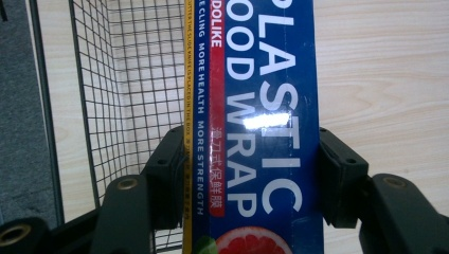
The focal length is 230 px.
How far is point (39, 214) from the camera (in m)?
0.887
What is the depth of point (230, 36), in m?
0.084
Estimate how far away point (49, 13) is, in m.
0.240
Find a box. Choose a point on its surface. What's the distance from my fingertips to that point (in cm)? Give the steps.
Where the fingertips would meet: pixel (244, 142), depth ~ 11.4 cm
Box: pixel (251, 214), depth ~ 7.6 cm
Ahead = object depth - fingertip depth = 7.6 - 11.4 = -3.8 cm
Right of the fingertips ~ -0.1 cm
Down from the fingertips ~ 2.1 cm
Total distance = sqrt(ahead**2 + right**2 + down**2) = sqrt((-3.8)**2 + (-0.1)**2 + 2.1**2) = 4.3 cm
